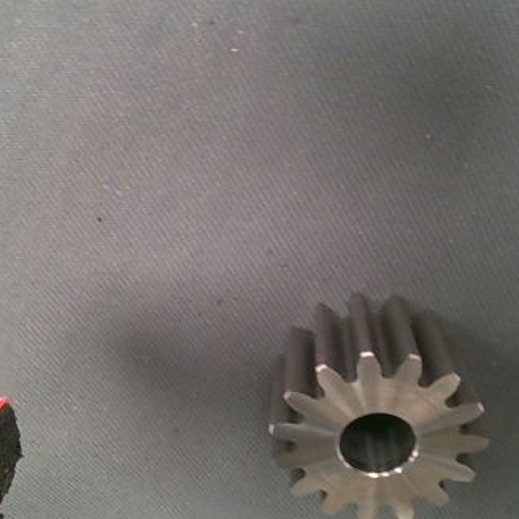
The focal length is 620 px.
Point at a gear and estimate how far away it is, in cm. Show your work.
Location: (372, 438)
Edge pixels: (316, 314), (414, 499)
Size in the image = √((414 − 316)² + (499 − 314)²) = 209 px
Real size ≈ 4.2 cm
Distance from the camera = focal length × real size / size in the image = 620 × 4.2 / 209 = 12.5 cm
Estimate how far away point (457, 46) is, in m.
0.111
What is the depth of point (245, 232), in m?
0.128
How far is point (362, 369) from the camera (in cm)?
11.1
